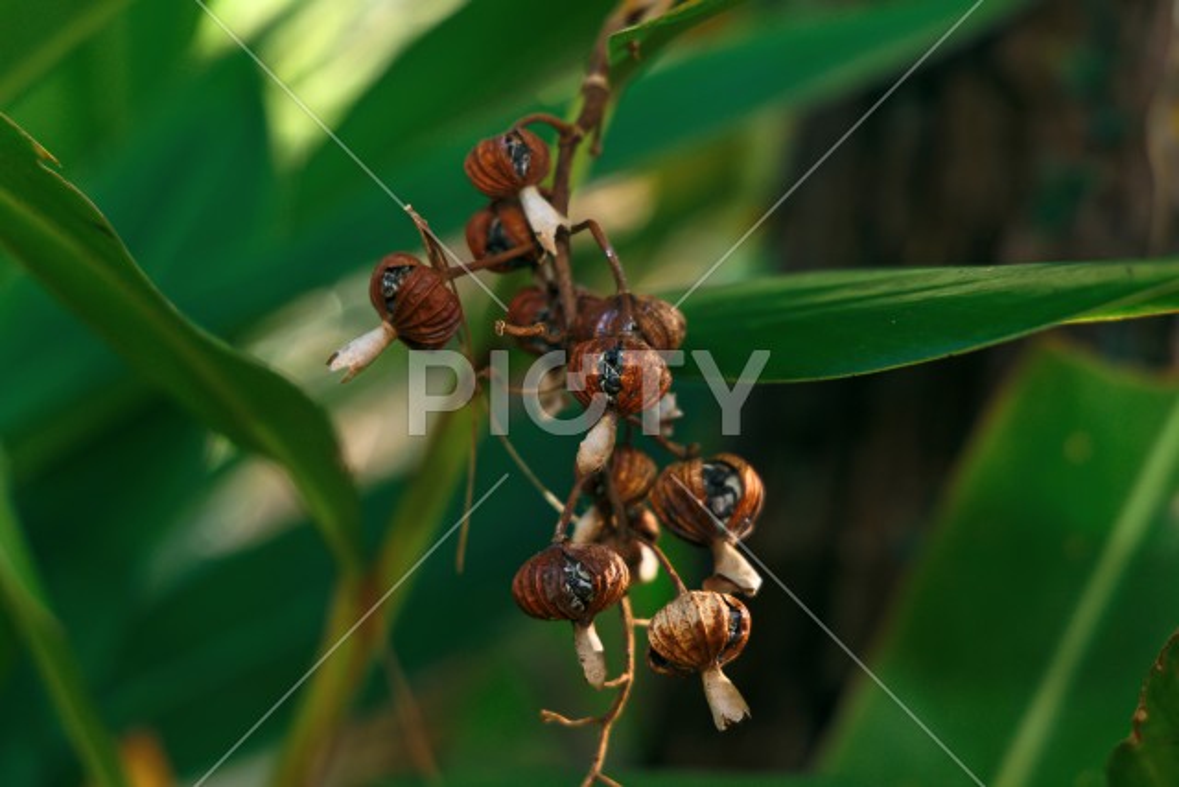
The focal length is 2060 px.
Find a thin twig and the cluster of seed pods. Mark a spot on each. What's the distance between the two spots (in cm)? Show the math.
Thin twig: at (570, 152), depth ≈ 31.4 cm
Cluster of seed pods: at (601, 459), depth ≈ 28.8 cm
Difference across the image ≈ 4.6 cm
Depth difference = 31.4 − 28.8 = 2.6 cm
Distance = √(difference across the image² + depth difference²) = √(4.6² + 2.6²) = 5.3 cm
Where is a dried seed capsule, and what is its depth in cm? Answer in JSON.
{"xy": [573, 594], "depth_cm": 28.7}
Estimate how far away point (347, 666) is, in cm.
37.3
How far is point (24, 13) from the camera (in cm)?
37.6
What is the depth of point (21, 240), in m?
0.331
